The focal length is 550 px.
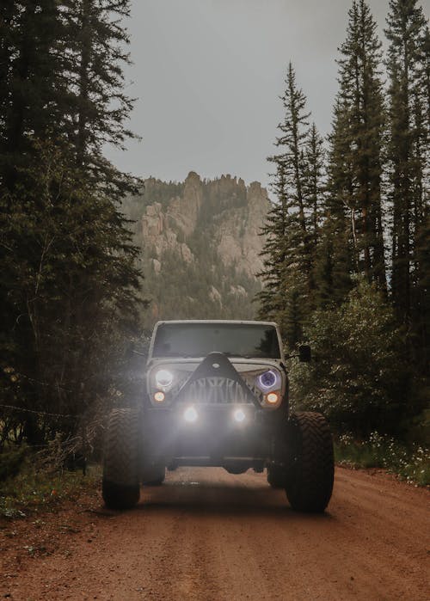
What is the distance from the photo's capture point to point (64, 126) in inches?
721

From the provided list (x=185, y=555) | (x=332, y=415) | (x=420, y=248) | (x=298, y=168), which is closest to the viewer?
(x=185, y=555)

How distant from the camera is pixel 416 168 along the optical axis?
106ft

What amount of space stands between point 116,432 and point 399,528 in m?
3.73

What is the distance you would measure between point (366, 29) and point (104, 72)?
21.4 m

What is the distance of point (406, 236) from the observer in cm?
3403

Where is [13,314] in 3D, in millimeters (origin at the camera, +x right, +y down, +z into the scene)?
(-5337, 364, 14539)

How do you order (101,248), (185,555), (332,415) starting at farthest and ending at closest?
(332,415) → (101,248) → (185,555)

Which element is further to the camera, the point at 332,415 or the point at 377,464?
the point at 332,415

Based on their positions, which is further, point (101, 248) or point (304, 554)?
point (101, 248)

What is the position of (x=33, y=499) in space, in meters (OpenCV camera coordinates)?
(-2.46, 2.69, 7.45)

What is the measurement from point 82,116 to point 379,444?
15.6 m

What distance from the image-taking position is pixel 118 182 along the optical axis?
22594 mm

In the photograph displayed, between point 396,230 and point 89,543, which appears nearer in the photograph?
point 89,543

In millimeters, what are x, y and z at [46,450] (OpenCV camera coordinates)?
(-3306, 2945, 10750)

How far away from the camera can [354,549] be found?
5.48 m

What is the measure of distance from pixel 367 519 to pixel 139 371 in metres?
8.55

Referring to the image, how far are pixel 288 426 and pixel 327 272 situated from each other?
25.2m

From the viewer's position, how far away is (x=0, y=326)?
47.1ft

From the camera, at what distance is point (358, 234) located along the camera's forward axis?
1314 inches

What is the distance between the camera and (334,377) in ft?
71.8

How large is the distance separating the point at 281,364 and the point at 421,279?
27451 millimetres

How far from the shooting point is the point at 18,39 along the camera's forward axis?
15.4 meters
